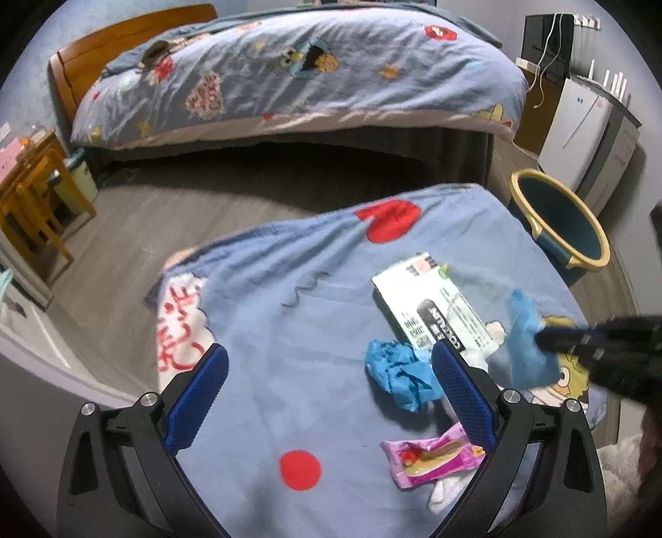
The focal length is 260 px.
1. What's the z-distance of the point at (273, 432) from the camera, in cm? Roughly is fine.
18 cm
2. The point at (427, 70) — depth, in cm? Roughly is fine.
37 cm
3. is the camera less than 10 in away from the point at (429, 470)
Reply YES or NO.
YES
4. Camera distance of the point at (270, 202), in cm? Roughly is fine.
70 cm
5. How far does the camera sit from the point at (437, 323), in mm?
215 mm
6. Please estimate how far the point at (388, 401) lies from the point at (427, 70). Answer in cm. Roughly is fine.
57 cm
